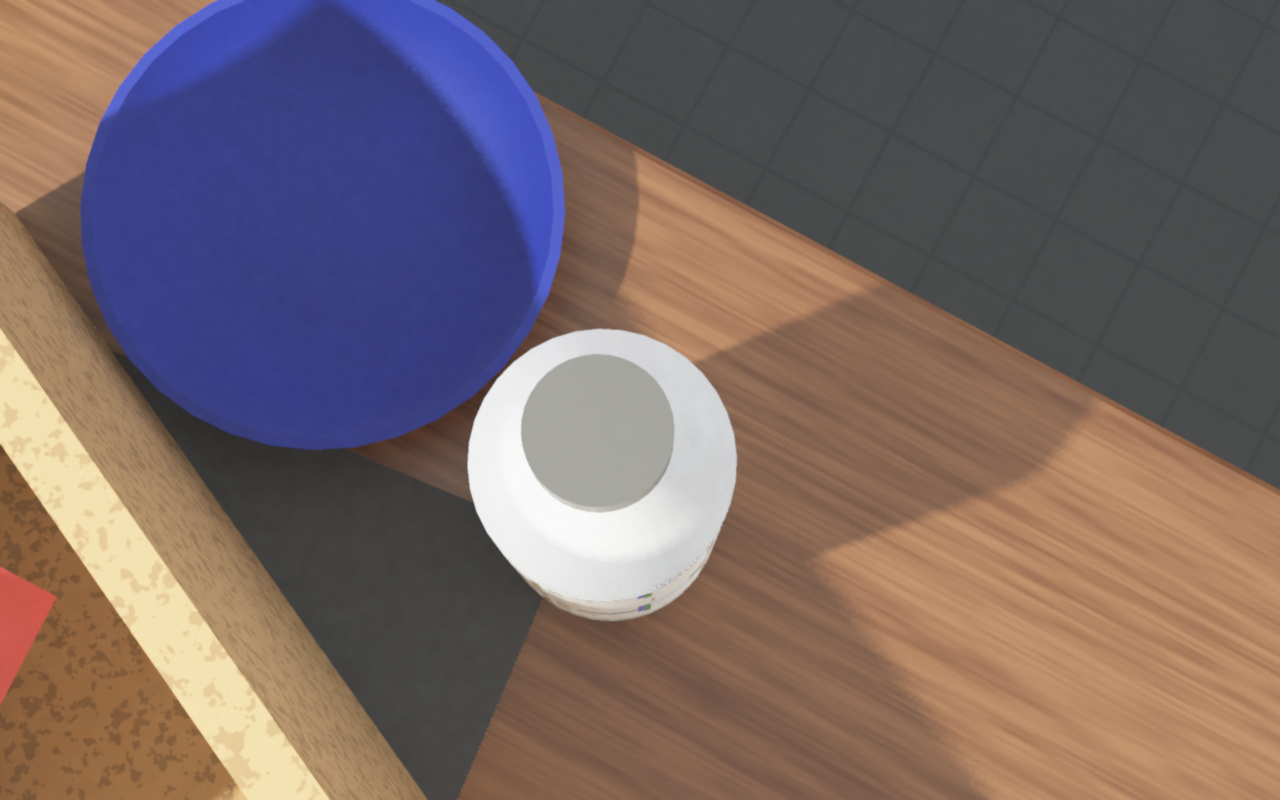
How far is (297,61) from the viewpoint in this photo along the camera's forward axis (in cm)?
65.0

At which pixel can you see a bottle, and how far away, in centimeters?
(603, 471), 45.8 centimeters

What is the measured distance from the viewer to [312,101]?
0.655 meters

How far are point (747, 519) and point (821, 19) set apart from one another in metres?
0.815

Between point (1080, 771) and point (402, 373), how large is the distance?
212 mm

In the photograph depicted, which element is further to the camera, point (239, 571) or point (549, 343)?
point (239, 571)

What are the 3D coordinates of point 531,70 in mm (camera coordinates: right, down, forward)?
(-65, -196, 1410)

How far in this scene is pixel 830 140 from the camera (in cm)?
140.4

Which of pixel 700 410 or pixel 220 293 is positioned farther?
pixel 220 293

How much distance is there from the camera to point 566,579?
1.663ft

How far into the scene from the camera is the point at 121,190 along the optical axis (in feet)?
2.087

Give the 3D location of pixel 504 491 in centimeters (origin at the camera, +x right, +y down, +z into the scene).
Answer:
(-2.8, 1.9, 49.7)

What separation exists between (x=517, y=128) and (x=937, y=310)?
0.413 ft

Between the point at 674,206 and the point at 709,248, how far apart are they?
0.015 meters

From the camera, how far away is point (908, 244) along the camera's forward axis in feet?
4.579

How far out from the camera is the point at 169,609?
471 mm

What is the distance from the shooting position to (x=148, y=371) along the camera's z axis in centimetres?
62.1

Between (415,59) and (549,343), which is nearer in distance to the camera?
(549,343)
